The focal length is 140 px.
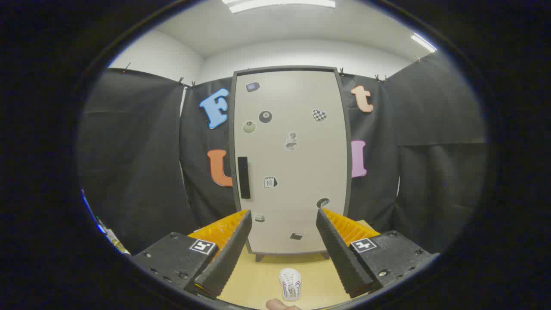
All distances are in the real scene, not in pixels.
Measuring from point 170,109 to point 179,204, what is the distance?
0.889 m

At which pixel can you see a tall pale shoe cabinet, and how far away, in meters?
(296, 172), 0.422 meters

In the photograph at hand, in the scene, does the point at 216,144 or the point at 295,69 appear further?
the point at 216,144

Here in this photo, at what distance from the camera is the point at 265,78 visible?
0.396 meters

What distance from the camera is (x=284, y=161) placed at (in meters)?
0.422

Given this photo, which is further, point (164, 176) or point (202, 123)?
point (202, 123)

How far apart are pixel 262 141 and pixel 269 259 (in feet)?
2.081

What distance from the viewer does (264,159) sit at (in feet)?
1.400

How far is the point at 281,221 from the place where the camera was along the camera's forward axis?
0.445m

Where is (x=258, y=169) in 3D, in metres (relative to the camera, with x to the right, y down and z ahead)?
(-0.069, 0.033, 0.432)

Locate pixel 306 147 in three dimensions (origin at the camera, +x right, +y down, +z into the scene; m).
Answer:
(0.077, -0.045, 0.411)

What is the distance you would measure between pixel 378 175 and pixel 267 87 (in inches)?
42.43

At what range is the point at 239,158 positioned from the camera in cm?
42.7

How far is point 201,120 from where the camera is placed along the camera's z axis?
0.963 metres

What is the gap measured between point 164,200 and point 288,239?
934mm

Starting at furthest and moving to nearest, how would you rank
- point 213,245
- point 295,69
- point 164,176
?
point 164,176, point 295,69, point 213,245

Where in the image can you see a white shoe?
(290,283)

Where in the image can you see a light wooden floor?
[258, 279]

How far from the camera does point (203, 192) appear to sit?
0.952 meters

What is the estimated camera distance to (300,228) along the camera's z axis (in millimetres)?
443
